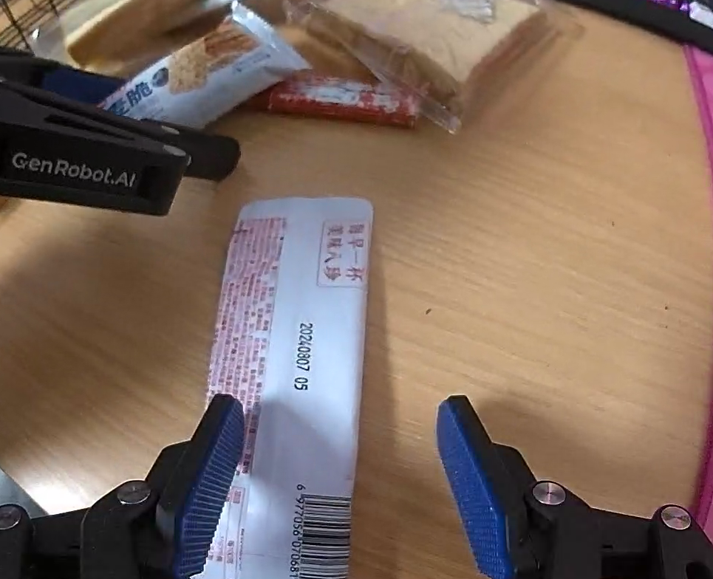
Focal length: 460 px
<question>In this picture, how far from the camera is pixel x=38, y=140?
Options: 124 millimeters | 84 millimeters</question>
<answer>84 millimeters</answer>
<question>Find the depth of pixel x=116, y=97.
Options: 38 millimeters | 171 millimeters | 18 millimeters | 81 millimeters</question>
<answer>171 millimeters</answer>
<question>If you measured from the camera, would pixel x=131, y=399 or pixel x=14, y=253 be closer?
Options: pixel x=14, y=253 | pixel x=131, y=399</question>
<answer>pixel x=131, y=399</answer>
